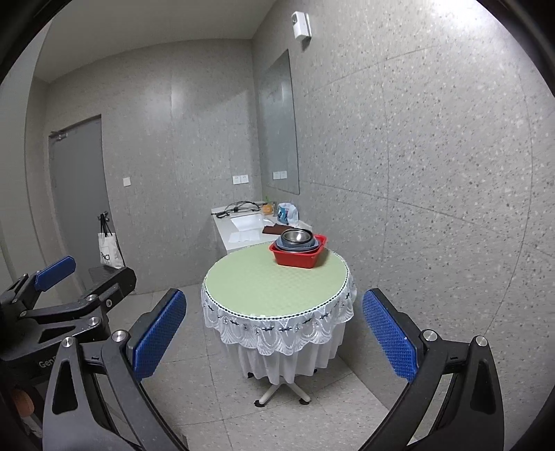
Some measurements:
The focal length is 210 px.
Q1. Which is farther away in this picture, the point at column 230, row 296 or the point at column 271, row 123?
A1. point at column 271, row 123

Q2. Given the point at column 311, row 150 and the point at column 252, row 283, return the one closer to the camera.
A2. point at column 252, row 283

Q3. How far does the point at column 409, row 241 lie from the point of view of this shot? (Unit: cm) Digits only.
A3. 72.5

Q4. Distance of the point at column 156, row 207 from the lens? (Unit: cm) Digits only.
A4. 204.4

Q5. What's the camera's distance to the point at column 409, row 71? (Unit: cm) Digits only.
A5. 49.9

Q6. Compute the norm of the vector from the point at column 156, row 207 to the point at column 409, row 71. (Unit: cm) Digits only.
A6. 236.0

